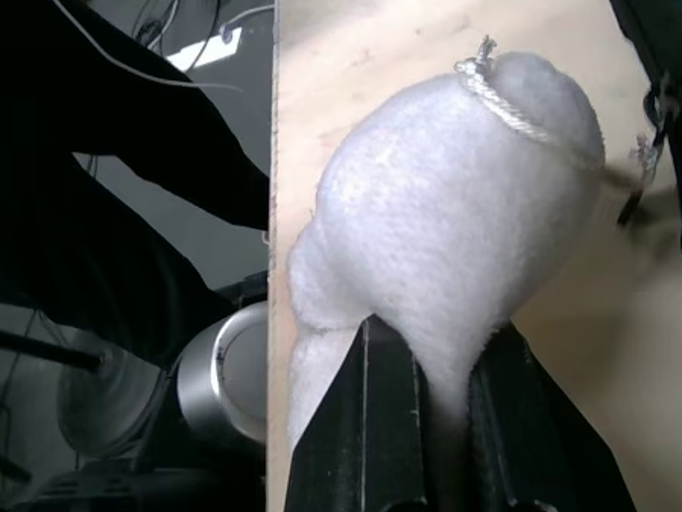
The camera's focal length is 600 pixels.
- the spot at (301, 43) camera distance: 23.5 centimetres
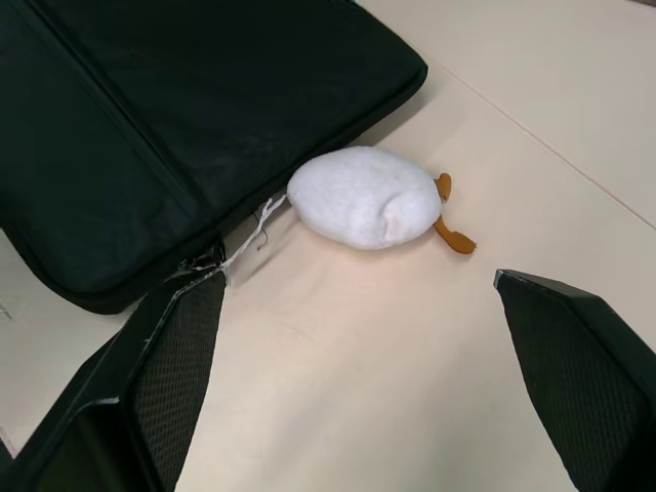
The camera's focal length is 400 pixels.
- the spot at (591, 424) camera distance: 6.7 centimetres
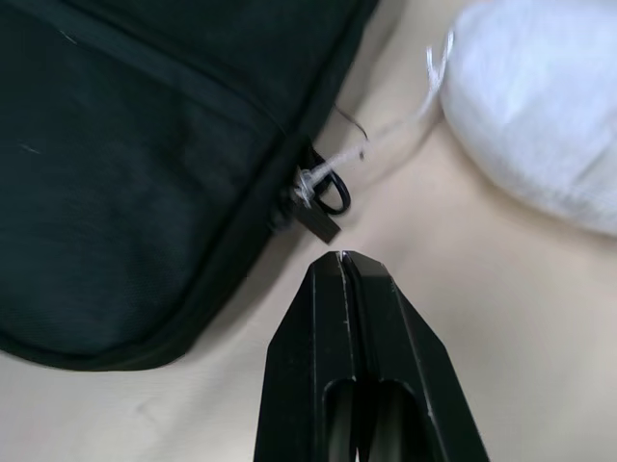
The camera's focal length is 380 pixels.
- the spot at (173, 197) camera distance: 12.1 centimetres
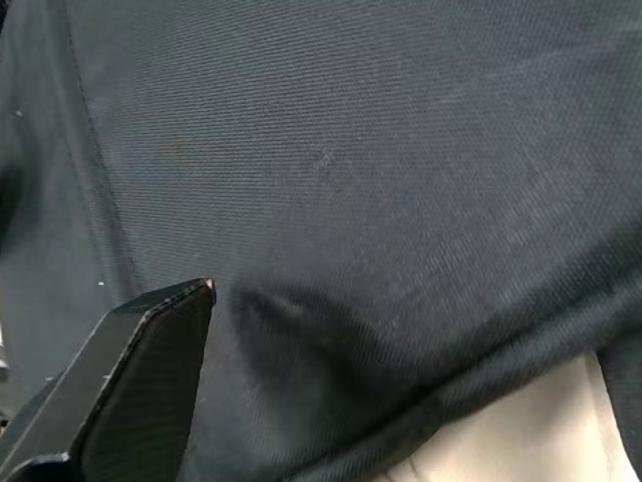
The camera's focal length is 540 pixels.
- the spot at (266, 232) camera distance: 11.4 centimetres
